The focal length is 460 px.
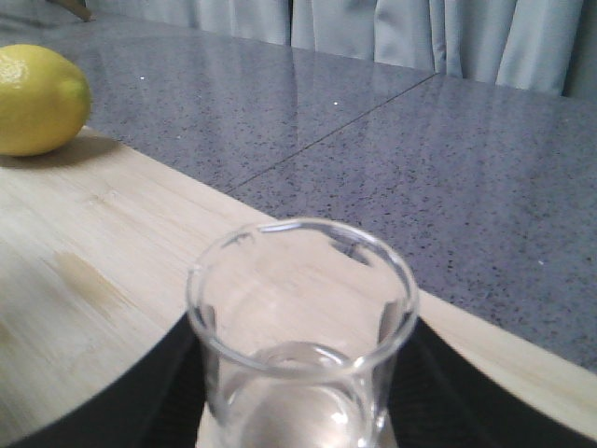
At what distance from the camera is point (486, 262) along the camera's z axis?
0.226 metres

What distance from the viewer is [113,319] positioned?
173 mm

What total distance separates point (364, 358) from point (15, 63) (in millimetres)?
265

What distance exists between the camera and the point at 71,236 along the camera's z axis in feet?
0.721

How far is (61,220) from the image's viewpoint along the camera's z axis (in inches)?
9.08

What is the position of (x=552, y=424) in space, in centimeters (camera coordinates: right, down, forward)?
(3.6, 3.0, 6.5)

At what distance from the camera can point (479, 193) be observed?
0.281 meters

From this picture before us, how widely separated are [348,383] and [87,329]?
124 millimetres

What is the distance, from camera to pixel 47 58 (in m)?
0.264

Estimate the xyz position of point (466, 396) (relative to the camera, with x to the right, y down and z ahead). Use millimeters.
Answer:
(26, 29, 74)

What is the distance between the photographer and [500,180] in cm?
29.5

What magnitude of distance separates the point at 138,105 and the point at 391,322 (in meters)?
0.380

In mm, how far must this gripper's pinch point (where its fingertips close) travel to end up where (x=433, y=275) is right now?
119

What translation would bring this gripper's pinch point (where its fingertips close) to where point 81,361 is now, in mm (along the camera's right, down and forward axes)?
(-76, 19, 40)

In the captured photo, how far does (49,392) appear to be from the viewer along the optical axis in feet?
0.482

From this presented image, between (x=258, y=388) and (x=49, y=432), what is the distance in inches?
1.31

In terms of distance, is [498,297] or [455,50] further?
[455,50]

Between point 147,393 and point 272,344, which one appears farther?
point 272,344

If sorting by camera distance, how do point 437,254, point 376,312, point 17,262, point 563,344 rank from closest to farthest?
point 376,312 < point 563,344 < point 17,262 < point 437,254

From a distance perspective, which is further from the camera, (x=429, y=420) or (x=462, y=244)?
(x=462, y=244)

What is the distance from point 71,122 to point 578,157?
333 millimetres

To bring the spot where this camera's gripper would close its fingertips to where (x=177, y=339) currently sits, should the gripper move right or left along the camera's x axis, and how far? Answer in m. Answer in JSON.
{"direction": "left", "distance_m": 0.027}

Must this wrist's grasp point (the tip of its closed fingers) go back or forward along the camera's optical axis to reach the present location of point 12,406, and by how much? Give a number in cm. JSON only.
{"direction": "forward", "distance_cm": 2.6}

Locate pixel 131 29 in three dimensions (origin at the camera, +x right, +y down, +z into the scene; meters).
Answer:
(-0.264, -0.285, 0.712)

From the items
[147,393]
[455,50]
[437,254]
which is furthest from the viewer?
[455,50]

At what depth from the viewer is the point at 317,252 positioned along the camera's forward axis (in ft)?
0.348
